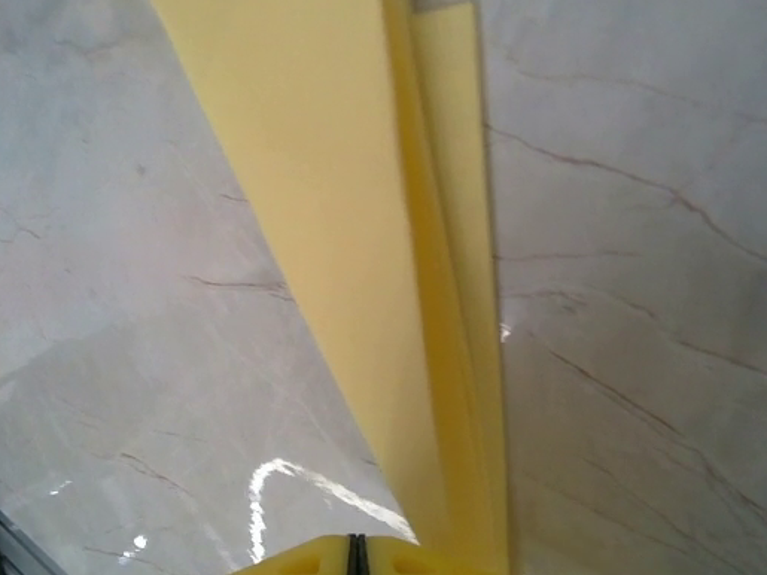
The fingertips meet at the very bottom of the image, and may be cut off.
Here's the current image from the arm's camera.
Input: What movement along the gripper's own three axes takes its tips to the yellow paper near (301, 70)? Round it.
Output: For the tool tip to get to the yellow paper near (301, 70), move it 0 inches left, 3 inches up and 1 inch forward.
